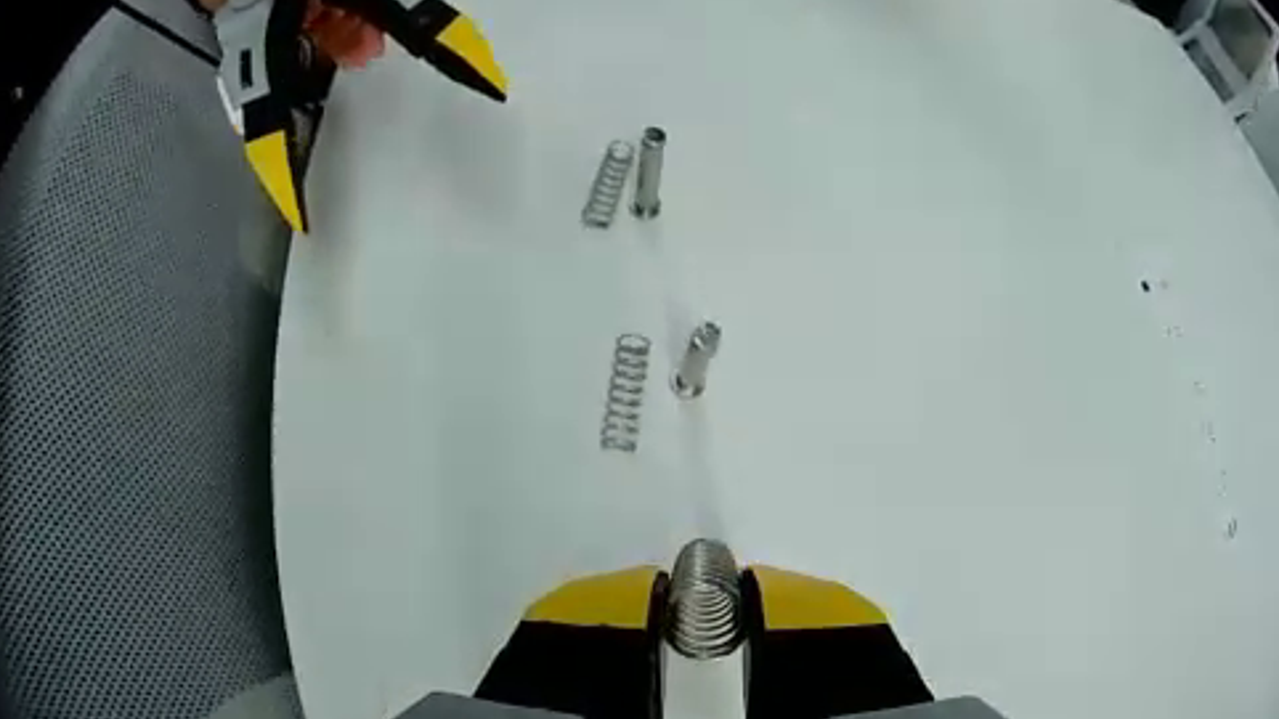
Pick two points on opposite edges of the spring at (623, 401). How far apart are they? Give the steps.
Real size ~ 5.4 cm
Edges: (617, 448), (632, 335)
Size in the image = sqrt((632 - 617)**2 + (448 - 335)**2) = 114 px
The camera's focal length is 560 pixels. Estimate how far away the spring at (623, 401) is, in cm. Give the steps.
Distance from the camera = focal length * real size / size in the image = 560 * 5.4 / 114 = 26.5 cm
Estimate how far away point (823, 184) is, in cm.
32.4
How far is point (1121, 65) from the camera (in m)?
0.495
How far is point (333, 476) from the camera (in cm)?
22.0
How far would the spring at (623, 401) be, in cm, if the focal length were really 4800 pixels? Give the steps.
Distance from the camera = focal length * real size / size in the image = 4800 * 5.4 / 114 = 227.4 cm
